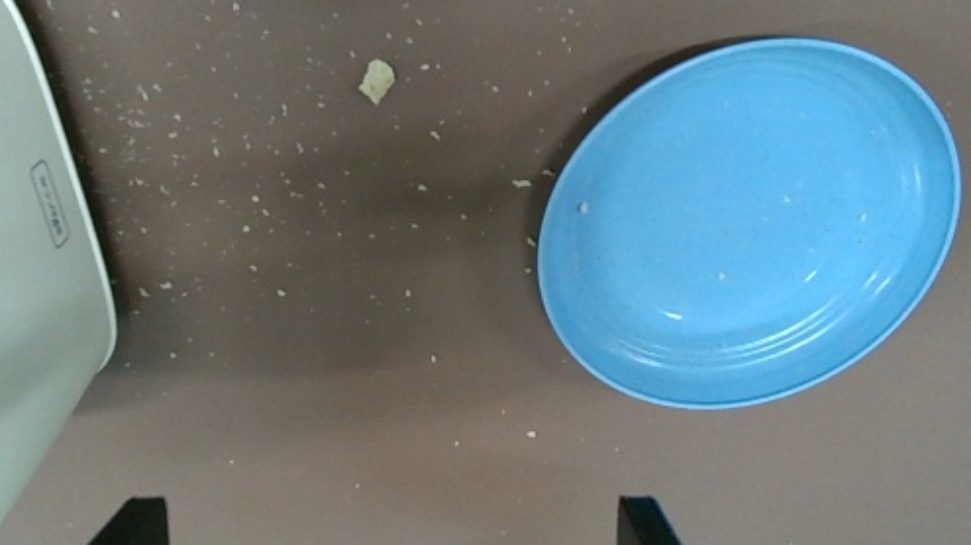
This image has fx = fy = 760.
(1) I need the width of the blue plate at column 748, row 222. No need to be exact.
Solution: 20 cm
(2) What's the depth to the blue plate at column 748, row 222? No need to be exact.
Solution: 38 cm
